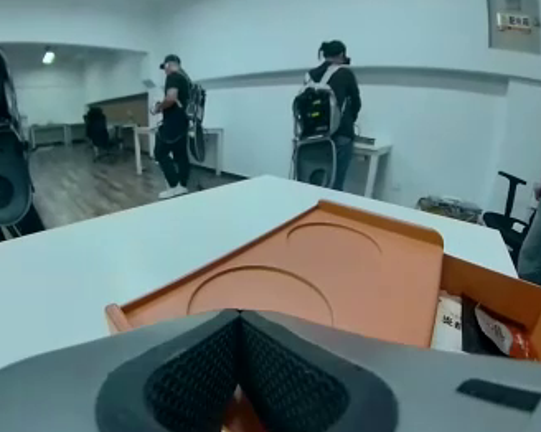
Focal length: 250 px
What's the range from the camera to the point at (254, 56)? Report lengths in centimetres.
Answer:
267.0 centimetres
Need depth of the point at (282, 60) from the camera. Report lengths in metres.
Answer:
2.499 metres
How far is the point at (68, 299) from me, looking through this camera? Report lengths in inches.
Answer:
7.8 inches
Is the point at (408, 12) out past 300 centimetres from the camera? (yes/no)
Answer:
No
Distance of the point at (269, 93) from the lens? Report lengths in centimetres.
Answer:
279.4 centimetres
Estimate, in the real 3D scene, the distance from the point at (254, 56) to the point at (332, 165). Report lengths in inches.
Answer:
76.5 inches
